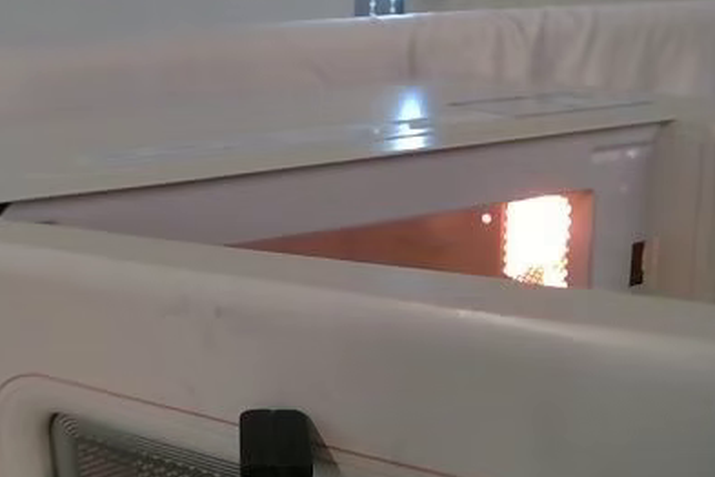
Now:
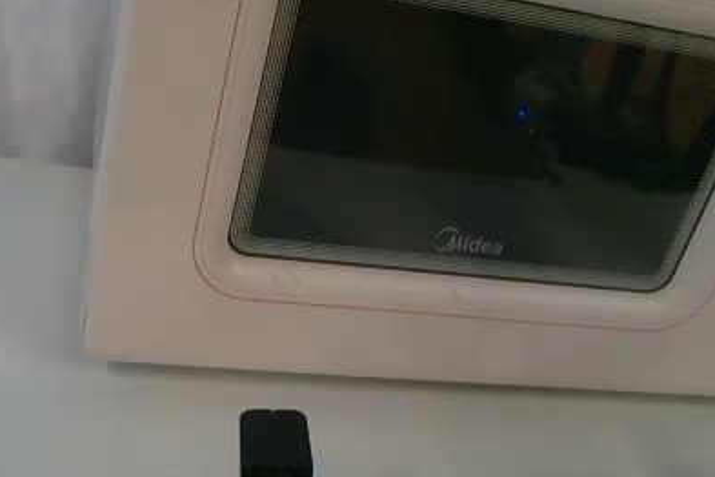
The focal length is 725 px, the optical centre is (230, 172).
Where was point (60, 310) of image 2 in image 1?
out of view
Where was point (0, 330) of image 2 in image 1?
out of view
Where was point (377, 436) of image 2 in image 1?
out of view
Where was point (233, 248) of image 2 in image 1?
out of view
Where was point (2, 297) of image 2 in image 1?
out of view
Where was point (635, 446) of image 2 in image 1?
out of view
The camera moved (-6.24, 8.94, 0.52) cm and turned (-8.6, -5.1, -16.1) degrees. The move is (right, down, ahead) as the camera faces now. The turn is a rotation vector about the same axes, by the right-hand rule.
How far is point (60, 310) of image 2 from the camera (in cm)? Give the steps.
In image 1: out of view, so can't triangulate
Estimated depth ≈ 36.9 cm
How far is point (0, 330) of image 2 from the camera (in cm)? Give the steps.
In image 1: out of view, so can't triangulate
Estimated depth ≈ 34.3 cm
